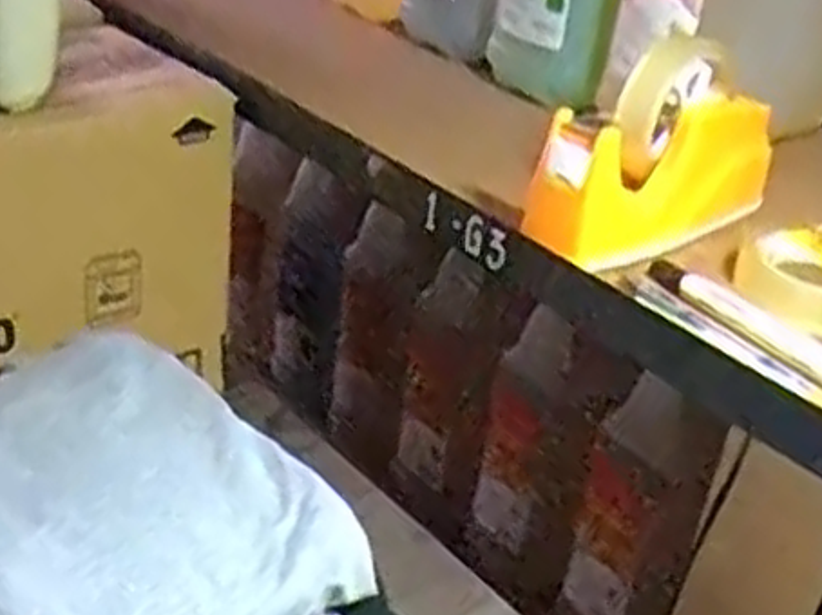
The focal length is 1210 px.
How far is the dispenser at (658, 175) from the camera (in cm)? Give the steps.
Edge pixels: (535, 242), (749, 97)
True span ≈ 16.4 cm
Apparent span = sqrt((749 - 535)^2 + (242 - 97)^2) = 258 px
Depth = focal length * true span / apparent span = 1210 * 16.4 / 258 = 76.9 cm
